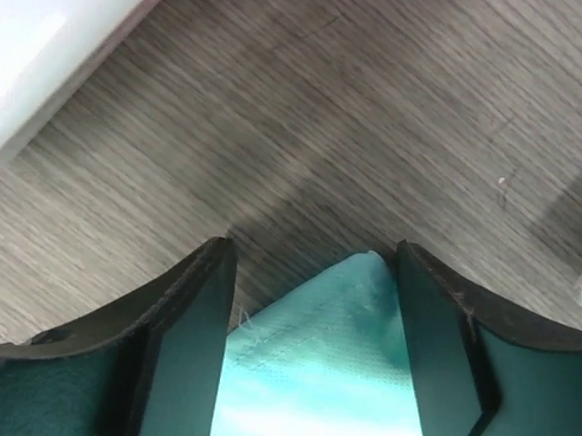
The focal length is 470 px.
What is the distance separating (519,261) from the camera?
0.148 metres

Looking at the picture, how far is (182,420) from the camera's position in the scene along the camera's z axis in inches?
3.84

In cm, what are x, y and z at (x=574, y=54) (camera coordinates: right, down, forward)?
(8.7, -5.0, 13.3)

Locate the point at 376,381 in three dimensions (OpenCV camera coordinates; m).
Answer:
(0.028, 0.053, 0.151)

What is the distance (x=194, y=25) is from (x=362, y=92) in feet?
0.182

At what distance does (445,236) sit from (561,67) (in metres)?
0.063

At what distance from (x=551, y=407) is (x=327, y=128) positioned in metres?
0.106

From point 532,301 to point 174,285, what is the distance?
0.117 m

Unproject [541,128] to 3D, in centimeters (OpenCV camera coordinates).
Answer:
(7.8, -2.8, 13.8)

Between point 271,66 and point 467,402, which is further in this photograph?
point 271,66

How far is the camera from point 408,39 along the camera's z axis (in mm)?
136

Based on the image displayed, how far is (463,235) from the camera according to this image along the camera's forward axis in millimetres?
148

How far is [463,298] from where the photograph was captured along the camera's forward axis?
9.2cm

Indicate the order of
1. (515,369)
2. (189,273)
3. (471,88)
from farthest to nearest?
(471,88)
(189,273)
(515,369)

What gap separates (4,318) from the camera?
169 mm

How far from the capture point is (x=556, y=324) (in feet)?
0.257

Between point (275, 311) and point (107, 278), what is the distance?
58 mm

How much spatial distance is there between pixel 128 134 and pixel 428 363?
0.368 feet

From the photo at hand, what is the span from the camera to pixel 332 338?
0.149 metres

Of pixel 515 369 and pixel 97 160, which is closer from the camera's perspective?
pixel 515 369

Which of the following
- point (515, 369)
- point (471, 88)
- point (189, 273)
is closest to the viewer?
point (515, 369)

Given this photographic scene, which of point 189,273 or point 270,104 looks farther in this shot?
point 270,104

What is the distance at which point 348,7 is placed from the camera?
13.6cm
